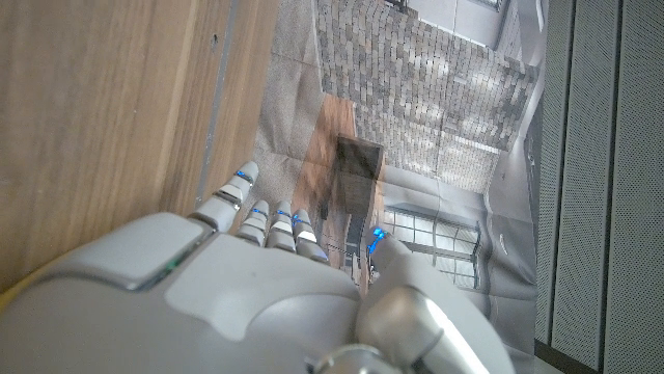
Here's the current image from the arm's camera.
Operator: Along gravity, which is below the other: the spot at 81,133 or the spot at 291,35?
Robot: the spot at 81,133
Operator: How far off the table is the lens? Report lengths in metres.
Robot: about 0.096 metres
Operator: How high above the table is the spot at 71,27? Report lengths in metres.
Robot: about 0.000 metres
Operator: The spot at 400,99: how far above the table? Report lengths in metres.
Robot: about 0.345 metres
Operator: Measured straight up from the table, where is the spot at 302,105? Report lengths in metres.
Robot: about 0.089 metres
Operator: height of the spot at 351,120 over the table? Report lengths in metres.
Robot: about 0.217 metres
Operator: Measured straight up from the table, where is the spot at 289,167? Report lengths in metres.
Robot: about 0.082 metres
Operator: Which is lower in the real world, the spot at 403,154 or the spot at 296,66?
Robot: the spot at 296,66
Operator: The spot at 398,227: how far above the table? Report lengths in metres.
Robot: about 0.379 metres
